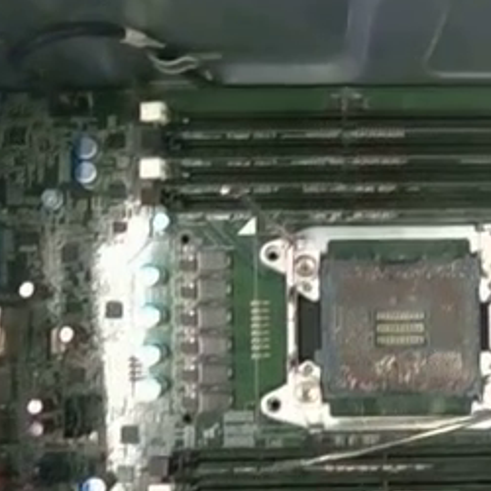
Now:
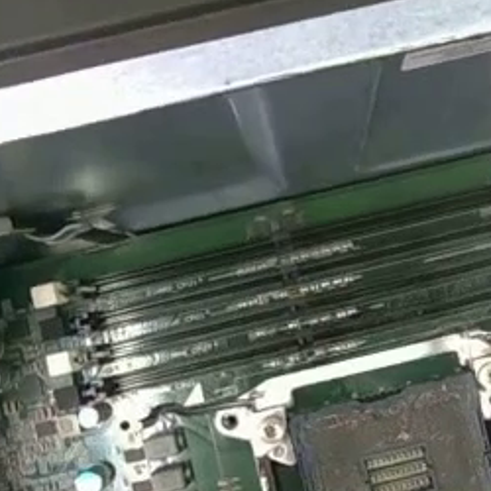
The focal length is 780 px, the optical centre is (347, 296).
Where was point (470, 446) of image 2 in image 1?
[464, 318]
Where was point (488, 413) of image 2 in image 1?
[484, 296]
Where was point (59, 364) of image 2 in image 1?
[151, 168]
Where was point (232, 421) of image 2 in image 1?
[274, 254]
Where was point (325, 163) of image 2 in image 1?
[401, 50]
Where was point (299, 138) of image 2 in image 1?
[393, 9]
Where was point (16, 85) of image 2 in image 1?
out of view
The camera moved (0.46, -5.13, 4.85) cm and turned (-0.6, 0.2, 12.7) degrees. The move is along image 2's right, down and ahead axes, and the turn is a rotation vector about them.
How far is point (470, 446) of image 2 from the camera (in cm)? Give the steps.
Same point in image 1: (464, 318)
Lens distortion: small
Without the rotation = (464, 318) rotated by (0.6, -0.2, -12.7) degrees = (462, 284)
Parallax in y = 284 − 446 = -162 px
Pixels from centre = 284 − 296 = -12 px
Depth = (focal length × move down − pixels from centre × move ahead) / parallax = (780 × (-5.13) − (-12) × 4.85) / (-162) = (-4001.4 − (-58.2)) / (-162) = -3943.2 / (-162) = 24.3 cm
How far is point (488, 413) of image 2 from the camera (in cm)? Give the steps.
Same point in image 1: (484, 296)
Lens distortion: small
Without the rotation = (484, 296) rotated by (0.6, -0.2, -12.7) degrees = (477, 258)
Parallax in y = 258 − 413 = -155 px
Pixels from centre = 258 − 296 = -38 px
Depth = (focal length × move down − pixels from centre × move ahead) / parallax = (780 × (-5.13) − (-38) × 4.85) / (-155) = (-4001.4 − (-184.3)) / (-155) = -3817.1 / (-155) = 24.6 cm
